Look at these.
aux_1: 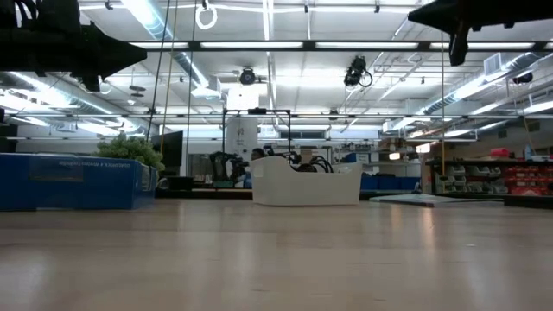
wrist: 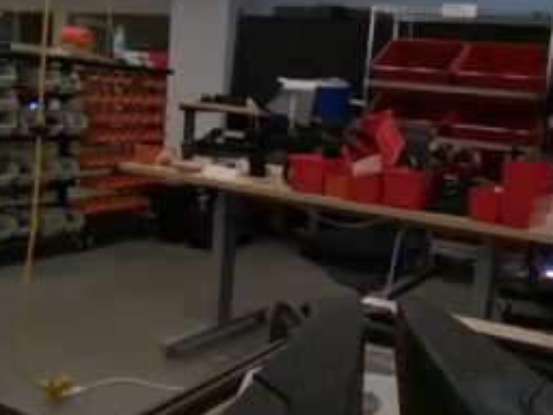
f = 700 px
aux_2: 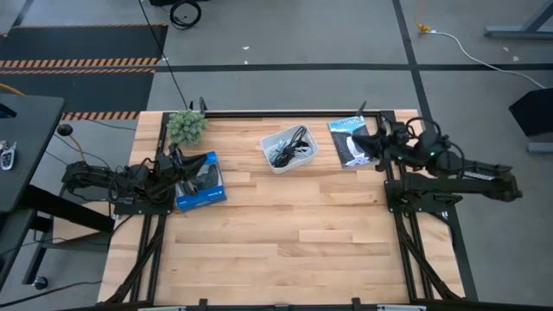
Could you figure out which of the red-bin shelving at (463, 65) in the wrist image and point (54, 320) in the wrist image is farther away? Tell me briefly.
The red-bin shelving at (463, 65) in the wrist image.
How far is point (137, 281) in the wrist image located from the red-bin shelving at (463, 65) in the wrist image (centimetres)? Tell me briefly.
That's roughly 245 centimeters.
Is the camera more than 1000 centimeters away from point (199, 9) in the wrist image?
no
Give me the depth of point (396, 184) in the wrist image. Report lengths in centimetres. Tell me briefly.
228 centimeters, roughly.
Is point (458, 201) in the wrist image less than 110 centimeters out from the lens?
no
